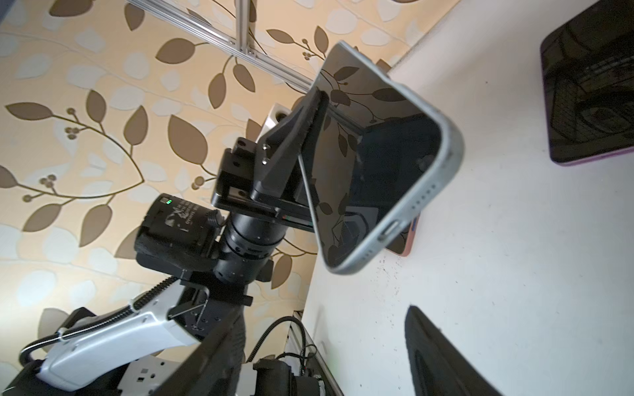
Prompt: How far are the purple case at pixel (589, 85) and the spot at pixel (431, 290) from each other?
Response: 25.3 centimeters

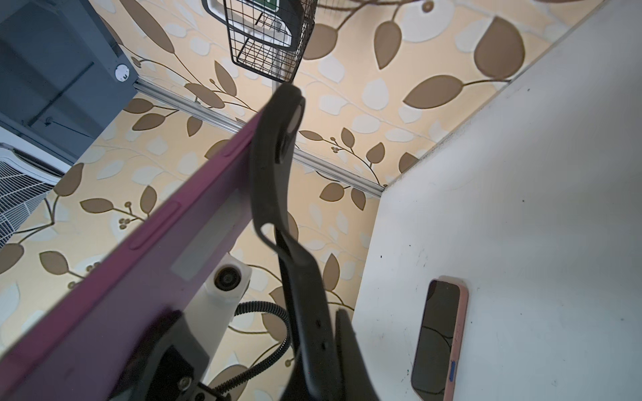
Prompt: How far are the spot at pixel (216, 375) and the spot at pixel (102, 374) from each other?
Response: 70.9 centimeters

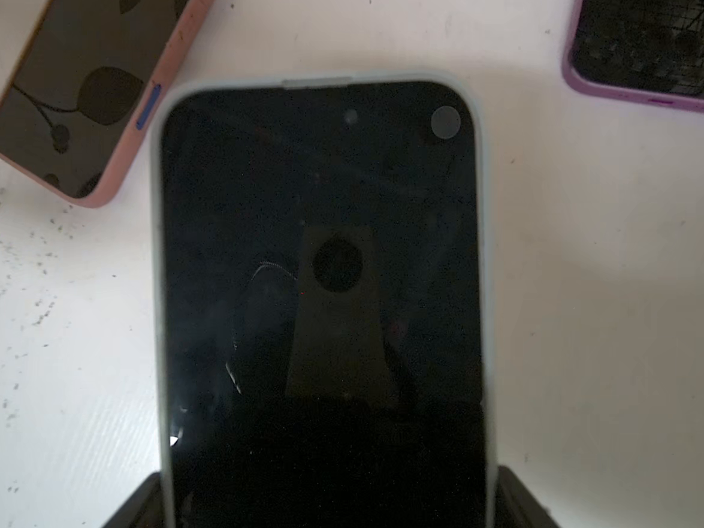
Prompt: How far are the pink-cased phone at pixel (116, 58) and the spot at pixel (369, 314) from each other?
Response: 17.6 centimeters

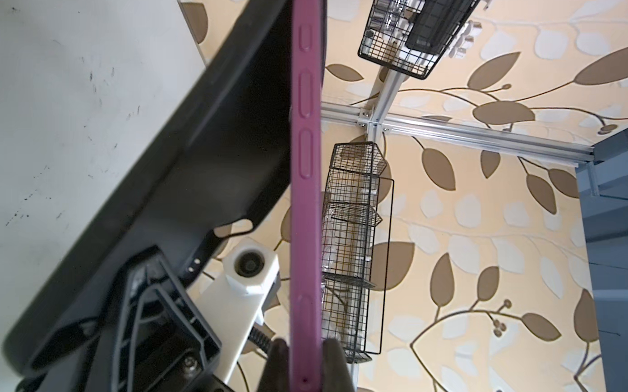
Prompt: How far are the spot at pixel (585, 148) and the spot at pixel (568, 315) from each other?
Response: 38.4 centimeters

